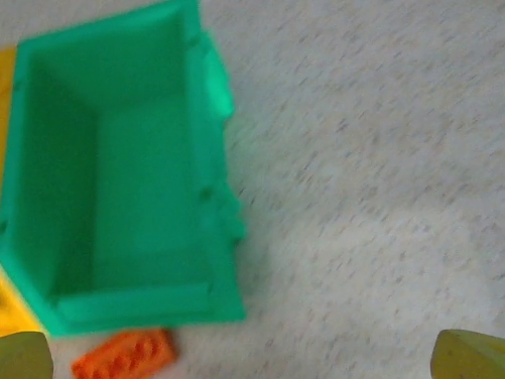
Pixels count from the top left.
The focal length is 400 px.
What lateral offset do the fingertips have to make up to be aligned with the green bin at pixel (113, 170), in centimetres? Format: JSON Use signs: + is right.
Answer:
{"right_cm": -9.2}
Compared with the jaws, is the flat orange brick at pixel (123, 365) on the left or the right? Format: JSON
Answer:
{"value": "left"}
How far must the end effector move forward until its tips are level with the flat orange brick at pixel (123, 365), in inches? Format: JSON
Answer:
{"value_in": 4.1}
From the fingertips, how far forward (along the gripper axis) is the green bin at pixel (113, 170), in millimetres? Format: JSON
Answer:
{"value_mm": 204}
